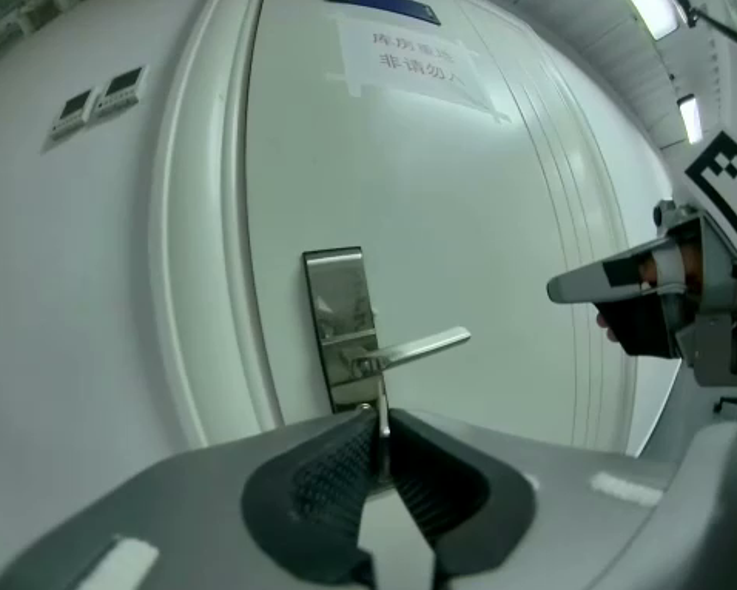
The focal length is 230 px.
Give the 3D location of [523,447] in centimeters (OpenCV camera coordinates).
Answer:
(5.1, 5.2, 6.0)

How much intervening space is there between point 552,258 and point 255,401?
1.741ft

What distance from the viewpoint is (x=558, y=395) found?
0.357m

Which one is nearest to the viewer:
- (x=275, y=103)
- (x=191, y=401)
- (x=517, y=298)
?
(x=191, y=401)

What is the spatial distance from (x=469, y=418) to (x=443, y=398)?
0.206 ft

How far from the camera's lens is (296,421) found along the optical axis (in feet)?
0.794

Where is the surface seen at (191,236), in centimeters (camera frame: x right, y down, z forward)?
(-18.8, -6.2, 21.5)

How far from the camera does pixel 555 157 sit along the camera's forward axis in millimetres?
404

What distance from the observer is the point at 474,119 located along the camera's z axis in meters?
0.338

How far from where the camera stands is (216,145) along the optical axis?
229mm

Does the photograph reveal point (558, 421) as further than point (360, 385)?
Yes

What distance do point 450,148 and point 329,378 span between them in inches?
14.63

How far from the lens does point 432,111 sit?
1.030 ft

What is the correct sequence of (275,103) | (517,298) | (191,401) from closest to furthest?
(191,401) → (275,103) → (517,298)

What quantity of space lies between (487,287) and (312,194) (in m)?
0.271

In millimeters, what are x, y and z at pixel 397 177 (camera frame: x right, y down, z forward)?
(36, -157, 290)

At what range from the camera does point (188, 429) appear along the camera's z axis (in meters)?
0.195

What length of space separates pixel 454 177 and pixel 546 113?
1.521 feet

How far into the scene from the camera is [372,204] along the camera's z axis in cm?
27.9

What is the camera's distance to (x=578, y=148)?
1.479 ft

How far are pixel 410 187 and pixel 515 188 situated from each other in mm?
218
